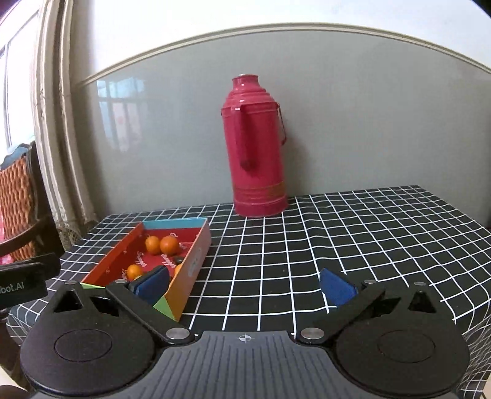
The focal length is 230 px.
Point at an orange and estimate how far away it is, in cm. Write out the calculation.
Pixel: (169, 244)
Edge pixels: (167, 235), (171, 255)
Span in the image = sqrt((171 - 167)^2 + (255 - 235)^2) = 20 px
Real span: about 4.1 cm
Distance = focal length * real span / span in the image = 230 * 4.1 / 20 = 47.1 cm
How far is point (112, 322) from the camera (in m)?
0.056
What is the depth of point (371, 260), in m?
0.352
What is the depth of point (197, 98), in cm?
62.3
